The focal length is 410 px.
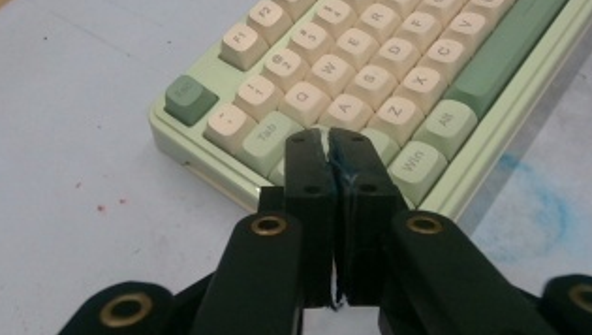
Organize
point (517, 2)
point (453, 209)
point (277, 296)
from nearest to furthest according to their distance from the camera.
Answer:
point (277, 296) → point (453, 209) → point (517, 2)

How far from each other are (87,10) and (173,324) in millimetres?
316

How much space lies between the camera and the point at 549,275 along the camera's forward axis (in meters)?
0.15

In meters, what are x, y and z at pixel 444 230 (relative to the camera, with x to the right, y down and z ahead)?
(0.028, 0.012, 0.076)

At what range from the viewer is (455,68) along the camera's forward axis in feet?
0.57

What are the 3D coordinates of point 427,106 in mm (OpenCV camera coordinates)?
(54, -25, 168)

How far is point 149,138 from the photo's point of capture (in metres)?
0.23

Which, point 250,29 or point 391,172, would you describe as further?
point 250,29

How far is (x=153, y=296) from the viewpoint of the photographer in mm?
63

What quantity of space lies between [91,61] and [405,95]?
0.21 m

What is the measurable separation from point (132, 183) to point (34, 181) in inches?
2.46

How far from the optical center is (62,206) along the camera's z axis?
0.22 metres

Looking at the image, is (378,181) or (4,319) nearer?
(378,181)

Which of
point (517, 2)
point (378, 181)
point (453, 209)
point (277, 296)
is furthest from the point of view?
point (517, 2)

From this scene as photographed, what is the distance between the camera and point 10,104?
0.886 feet

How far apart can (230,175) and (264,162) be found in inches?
0.66

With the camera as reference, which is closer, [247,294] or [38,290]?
[247,294]

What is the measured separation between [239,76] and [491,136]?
0.376 feet

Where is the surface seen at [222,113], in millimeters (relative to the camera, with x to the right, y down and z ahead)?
(-31, -23, 177)

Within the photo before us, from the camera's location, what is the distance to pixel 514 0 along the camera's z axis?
0.19 m

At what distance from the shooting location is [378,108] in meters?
0.17

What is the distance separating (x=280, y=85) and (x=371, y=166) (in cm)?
9.8

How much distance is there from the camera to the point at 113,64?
27.0 cm
